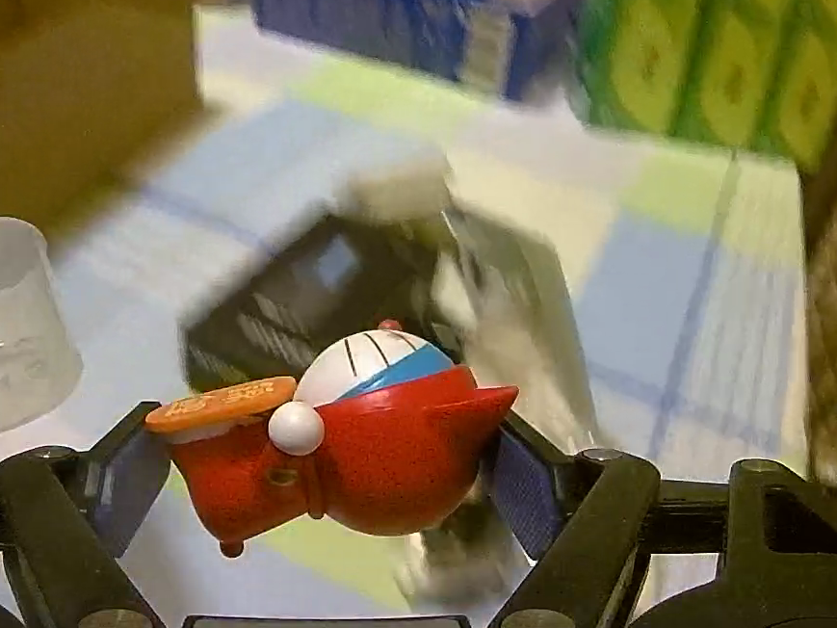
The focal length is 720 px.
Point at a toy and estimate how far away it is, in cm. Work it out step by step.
Pixel: (378, 439)
Edge pixels: (193, 505), (507, 386)
Size in the image = √((507 - 193)² + (505 - 386)²) = 336 px
Physical size ≈ 6.0 cm
Depth = focal length × physical size / size in the image = 720 × 6.0 / 336 = 12.9 cm
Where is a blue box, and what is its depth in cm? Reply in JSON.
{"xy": [480, 39], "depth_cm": 58.9}
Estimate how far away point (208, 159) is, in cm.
52.6
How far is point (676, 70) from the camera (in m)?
0.539
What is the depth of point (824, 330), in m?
0.631
